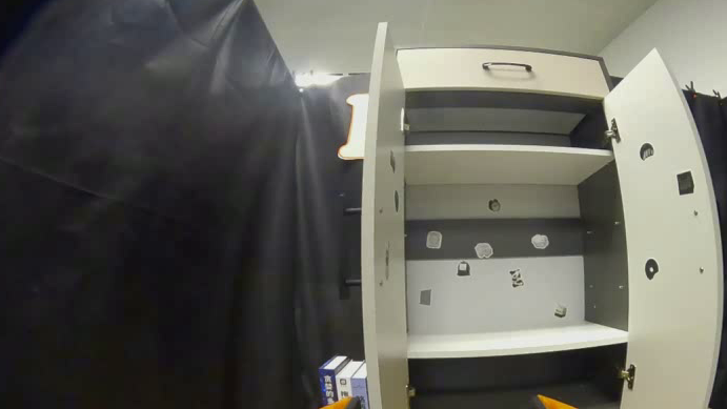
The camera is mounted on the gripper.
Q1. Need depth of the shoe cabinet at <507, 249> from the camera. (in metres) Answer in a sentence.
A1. The camera depth at the shoe cabinet at <507, 249> is 0.838 m.

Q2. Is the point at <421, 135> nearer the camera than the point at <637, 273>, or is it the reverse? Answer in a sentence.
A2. Of the point at <421, 135> and the point at <637, 273>, the shallower in depth is the point at <637, 273>.

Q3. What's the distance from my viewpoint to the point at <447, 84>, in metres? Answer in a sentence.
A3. From where the picture was taken, the point at <447, 84> is about 0.682 m away.

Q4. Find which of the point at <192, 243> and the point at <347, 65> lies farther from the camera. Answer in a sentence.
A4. Comparing how far the point at <192, 243> and the point at <347, 65> are from the camera, the farther is the point at <347, 65>.

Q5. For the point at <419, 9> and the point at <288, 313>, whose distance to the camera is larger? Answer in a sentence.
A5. Between the point at <419, 9> and the point at <288, 313>, the greater distance from the camera belongs to the point at <419, 9>.

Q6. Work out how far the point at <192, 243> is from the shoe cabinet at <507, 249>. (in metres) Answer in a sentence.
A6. The shoe cabinet at <507, 249> lies at a distance from the point at <192, 243> of about 0.774 m.

